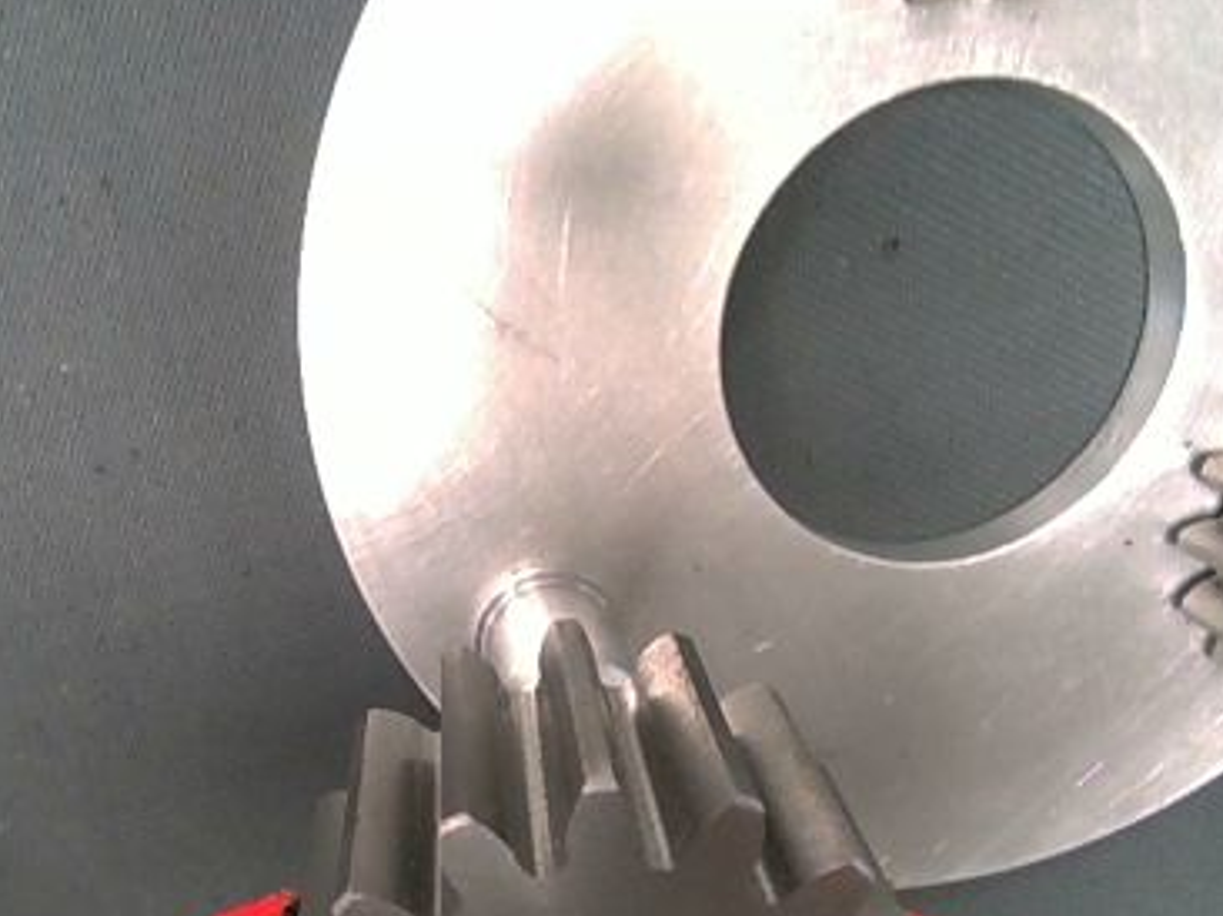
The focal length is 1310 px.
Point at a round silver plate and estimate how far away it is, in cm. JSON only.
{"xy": [609, 41], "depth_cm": 12.5}
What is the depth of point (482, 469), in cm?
14.0
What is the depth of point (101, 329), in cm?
13.8
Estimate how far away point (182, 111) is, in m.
0.13
